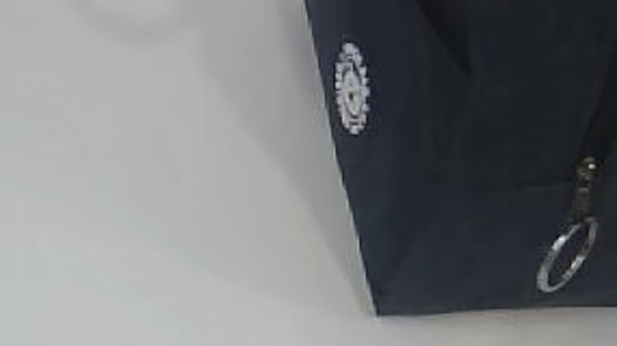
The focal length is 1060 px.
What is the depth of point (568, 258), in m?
0.369
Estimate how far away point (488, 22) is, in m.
0.306
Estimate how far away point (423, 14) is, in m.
0.340
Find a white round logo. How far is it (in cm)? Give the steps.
Position in the image: (349, 74)
Edges: (351, 44), (351, 132)
Size in pixels = 132 - 44 = 88 px
Real size ≈ 3.3 cm
Distance from the camera = focal length · real size / size in pixels = 1060 · 3.3 / 88 = 39.8 cm
